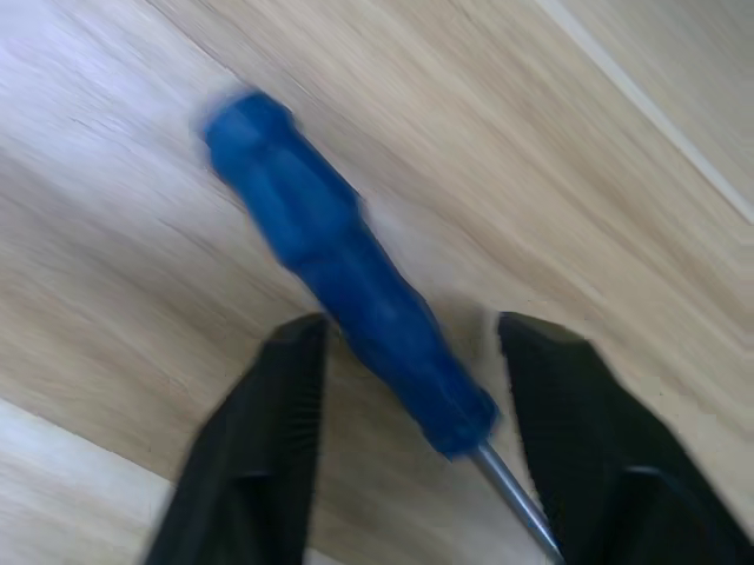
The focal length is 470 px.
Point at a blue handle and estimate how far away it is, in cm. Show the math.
Location: (302, 205)
Edges: (231, 105), (474, 447)
Size in pixels = √((474 − 231)² + (447 − 105)²) = 420 px
True size ≈ 8.2 cm
Distance from the camera = focal length × true size ÷ size in pixels = 470 × 8.2 ÷ 420 = 9.2 cm
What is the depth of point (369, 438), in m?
0.104
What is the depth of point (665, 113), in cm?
13.3
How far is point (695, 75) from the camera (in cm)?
13.4
